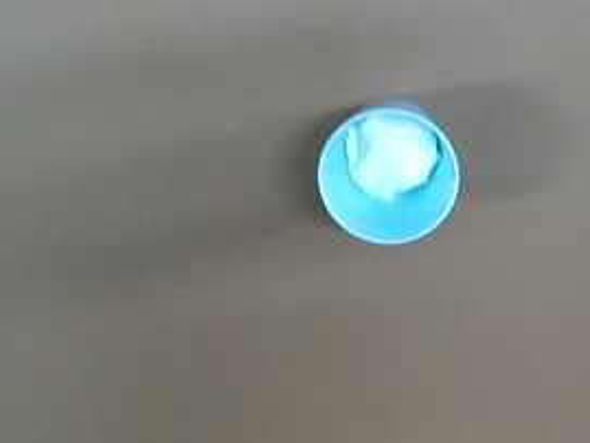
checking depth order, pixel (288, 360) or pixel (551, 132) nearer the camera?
pixel (551, 132)

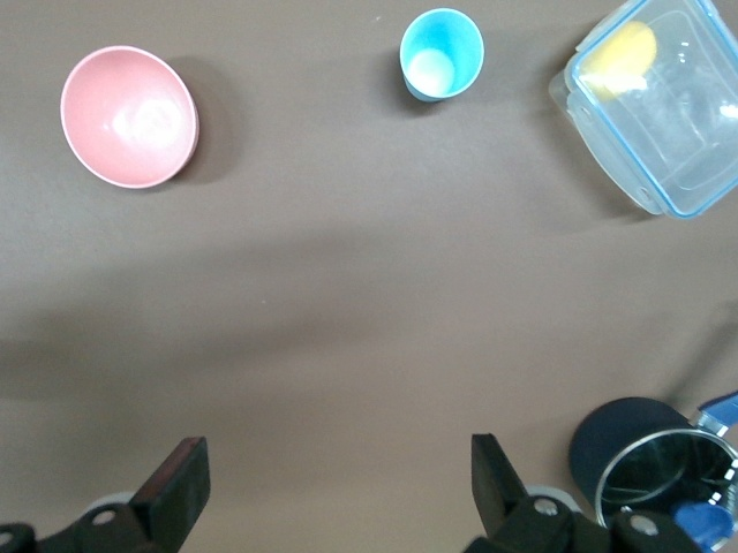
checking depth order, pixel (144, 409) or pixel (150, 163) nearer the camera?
pixel (150, 163)

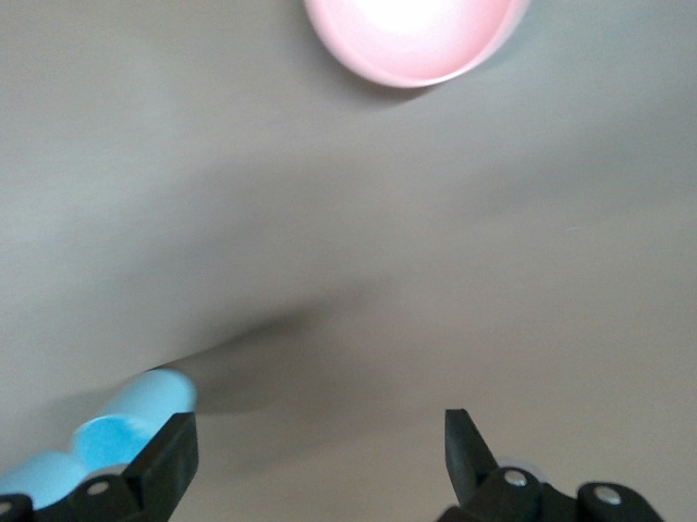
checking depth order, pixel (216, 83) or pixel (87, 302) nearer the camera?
pixel (216, 83)

